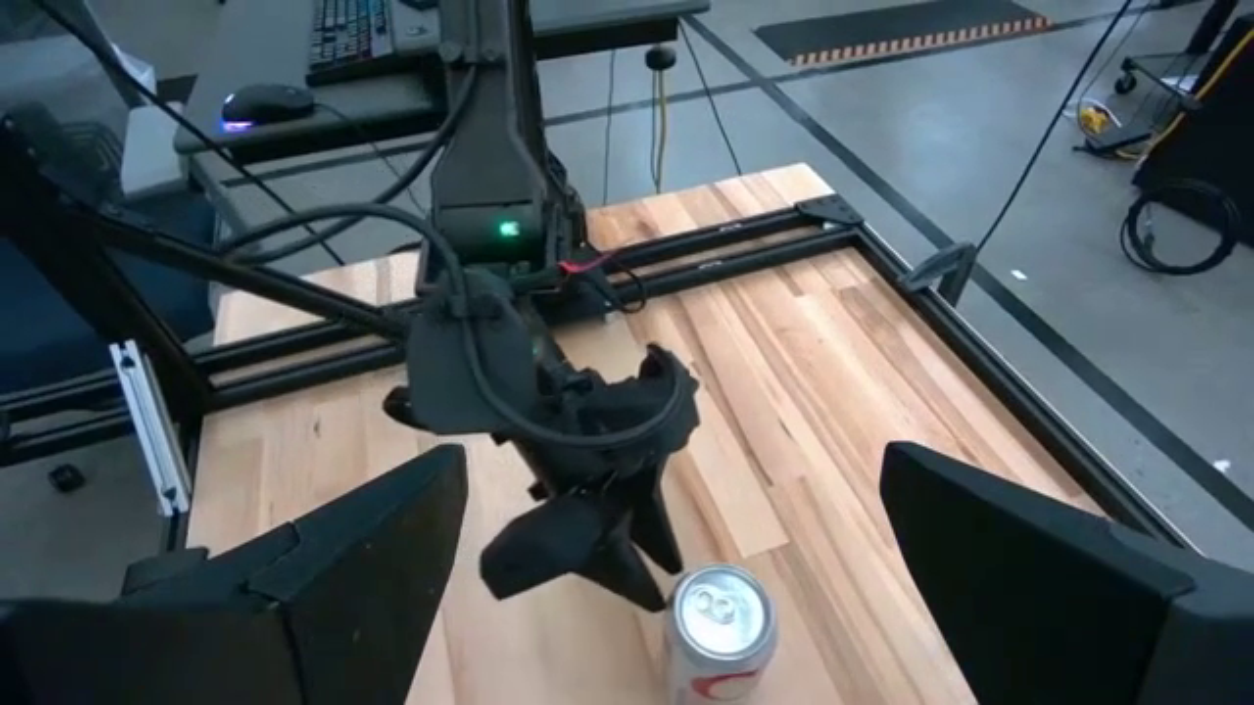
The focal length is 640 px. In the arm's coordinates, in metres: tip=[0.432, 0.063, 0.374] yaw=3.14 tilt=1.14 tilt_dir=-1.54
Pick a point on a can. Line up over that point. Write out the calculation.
Can: pixel (720, 610)
Where the gripper would land: below the picture
Gap right in the picture ~ 0.027 m
Gap up in the picture ~ 0.074 m
Picture right, in the arm's axes = (cos(yaw), sin(yaw)) = (cos(3.14), sin(3.14)) = (-1.000, 0.002)
Picture up, in the arm's axes = (-sin(yaw), cos(yaw)) = (-0.002, -1.000)
Move = gap right * picture right + gap up * picture up = 0.027 * (-1.000, 0.002) + 0.074 * (-0.002, -1.000) = (-0.027, -0.074) m
New position = tip + move = (0.432, 0.063) + (-0.027, -0.074) = (0.405, -0.011) m
Length of the move = sqrt((-0.027)**2 + (-0.074)**2) = 0.079 m
Lined up before the move (within 0.02 m)? 0.079 >= 0.02, so no
